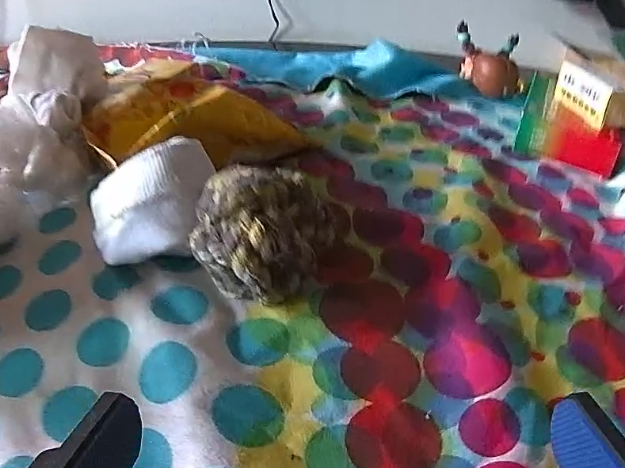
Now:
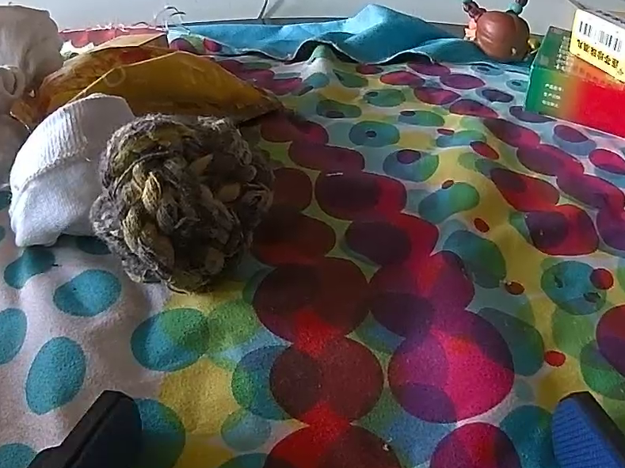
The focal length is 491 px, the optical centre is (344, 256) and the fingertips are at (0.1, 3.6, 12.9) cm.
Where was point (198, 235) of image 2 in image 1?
[289, 265]
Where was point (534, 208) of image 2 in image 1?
[522, 241]
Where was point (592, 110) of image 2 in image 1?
[571, 150]
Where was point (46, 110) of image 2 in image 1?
[111, 139]
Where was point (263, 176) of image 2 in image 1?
[328, 218]
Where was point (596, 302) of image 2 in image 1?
[568, 315]
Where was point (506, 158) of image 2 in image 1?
[500, 197]
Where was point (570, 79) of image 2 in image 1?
[554, 123]
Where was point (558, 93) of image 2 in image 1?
[543, 134]
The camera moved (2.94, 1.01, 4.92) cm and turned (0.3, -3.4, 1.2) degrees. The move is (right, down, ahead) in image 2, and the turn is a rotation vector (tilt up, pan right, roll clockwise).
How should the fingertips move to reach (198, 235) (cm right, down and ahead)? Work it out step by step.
Same point in image 1: (289, 265)
Lens distortion: small
Without the rotation = (289, 265) rotated by (-0.3, 3.4, -1.2) degrees = (319, 268)
Shift in x = 319 − 198 = 121 px
Pixels from centre = 319 − 344 = -25 px
Depth = (focal length × move right − pixels from centre × move ahead) / shift = (491 × 2.94 − (-25) × 4.92) / 121 = (1443.54 − (-123)) / 121 = 1566.54 / 121 = 12.9 cm
Right of the camera ≈ -4.0 cm
Down from the camera ≈ -0.6 cm
From the fingertips = (right, down, depth) − fingertips = (-4.0, -0.6, 12.9) − (0.1, 3.6, 12.9) = (-4.1, -4.2, 0.0) cm
Between the fingers? no
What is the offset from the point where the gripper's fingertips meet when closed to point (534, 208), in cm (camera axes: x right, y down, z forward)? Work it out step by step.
Same point in image 1: (522, 241)
Lens distortion: small
Without the rotation = (522, 241) rotated by (-0.3, 3.4, -1.2) degrees = (555, 239)
Shift in y = 239 − 208 = 31 px
Pixels from centre = 239 − 256 = -17 px
Depth = (focal length × move down − pixels from centre × move ahead) / shift = (491 × 1.01 − (-17) × 4.92) / 31 = (495.91 − (-83.64)) / 31 = 579.55 / 31 = 18.7 cm
Right of the camera ≈ 7.7 cm
Down from the camera ≈ -1.9 cm
From the fingertips = (right, down, depth) − fingertips = (7.7, -1.9, 18.7) − (0.1, 3.6, 12.9) = (7.6, -5.5, 5.8) cm
Between the fingers? no
